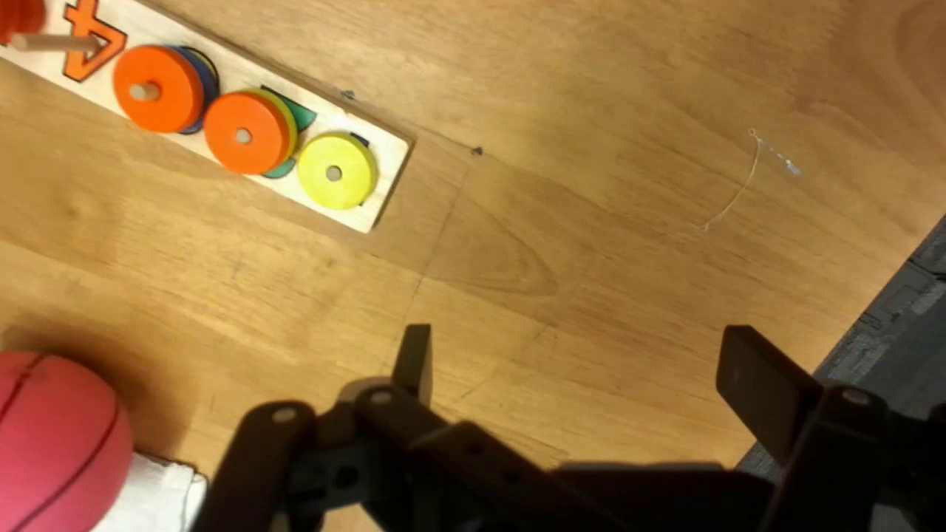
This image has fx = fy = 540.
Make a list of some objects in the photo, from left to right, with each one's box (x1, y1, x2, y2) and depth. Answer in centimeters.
- pink ball: [0, 352, 132, 532], 25.7 cm
- wooden stacking toy: [0, 0, 412, 233], 24.7 cm
- white cloth: [93, 454, 207, 532], 36.7 cm
- orange ring: [113, 46, 203, 133], 24.0 cm
- blue ring: [169, 47, 220, 134], 24.9 cm
- orange ring: [204, 92, 290, 174], 24.5 cm
- yellow ring: [298, 132, 378, 210], 25.6 cm

